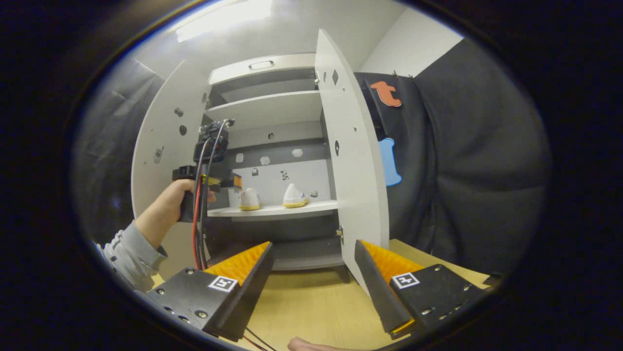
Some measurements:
Prompt: So how far away from us is pixel column 330, row 126 in this picture (inches)? Roughly is fine. Just the number.
Response: 16

Prompt: Verify: pixel column 320, row 240 has smaller depth from the camera than pixel column 401, row 205.
Response: yes

Prompt: Next, the distance between pixel column 411, row 87 and pixel column 245, row 95. [inches] Roughly is fine. Just the number.
Response: 49

Prompt: How far away from the viewer does pixel column 415, row 134 sit (inches)? Roughly is fine. Just the number.
Response: 33

